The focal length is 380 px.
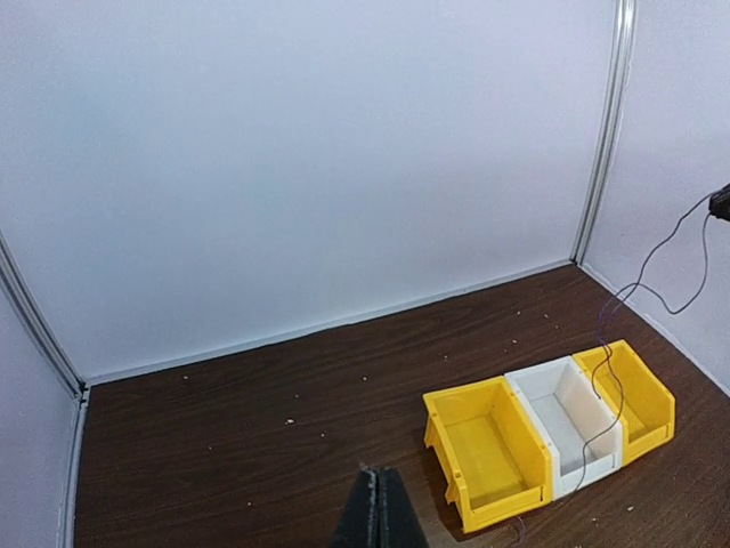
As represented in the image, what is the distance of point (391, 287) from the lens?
747 millimetres

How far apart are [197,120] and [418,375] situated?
509mm

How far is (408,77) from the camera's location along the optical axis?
1.751 feet

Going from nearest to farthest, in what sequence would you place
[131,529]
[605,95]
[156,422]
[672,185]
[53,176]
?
[131,529], [53,176], [156,422], [672,185], [605,95]

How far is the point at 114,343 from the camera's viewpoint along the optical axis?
58.2 cm

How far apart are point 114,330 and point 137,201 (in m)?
0.247

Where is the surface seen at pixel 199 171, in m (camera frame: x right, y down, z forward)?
(-0.253, -0.163, 0.498)

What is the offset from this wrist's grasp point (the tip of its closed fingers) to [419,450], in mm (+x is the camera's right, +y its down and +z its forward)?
(60, 175, 402)

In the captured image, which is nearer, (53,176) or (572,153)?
(53,176)

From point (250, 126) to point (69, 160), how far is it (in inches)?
10.84

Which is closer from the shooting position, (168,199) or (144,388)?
(168,199)

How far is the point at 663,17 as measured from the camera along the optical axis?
48.9 cm

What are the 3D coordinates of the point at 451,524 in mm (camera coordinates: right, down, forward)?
(94, 293, 403)

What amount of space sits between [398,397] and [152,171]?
1.635ft

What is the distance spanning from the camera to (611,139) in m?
0.722

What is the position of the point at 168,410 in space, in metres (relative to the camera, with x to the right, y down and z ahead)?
(-0.333, 0.202, 0.537)

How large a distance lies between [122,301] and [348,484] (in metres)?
0.464

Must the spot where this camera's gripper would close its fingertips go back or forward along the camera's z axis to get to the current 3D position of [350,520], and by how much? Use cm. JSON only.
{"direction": "back", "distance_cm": 2.5}

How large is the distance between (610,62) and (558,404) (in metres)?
0.721

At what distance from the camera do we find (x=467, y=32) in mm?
518

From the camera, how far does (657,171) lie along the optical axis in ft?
2.100

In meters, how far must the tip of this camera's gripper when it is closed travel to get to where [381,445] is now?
0.442

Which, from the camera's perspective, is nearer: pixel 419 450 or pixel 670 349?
pixel 419 450

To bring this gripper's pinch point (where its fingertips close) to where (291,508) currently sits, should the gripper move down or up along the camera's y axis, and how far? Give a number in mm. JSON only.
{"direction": "down", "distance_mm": 229}

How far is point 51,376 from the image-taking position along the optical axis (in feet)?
1.635

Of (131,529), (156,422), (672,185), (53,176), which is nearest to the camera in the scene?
(131,529)

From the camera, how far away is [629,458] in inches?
16.27
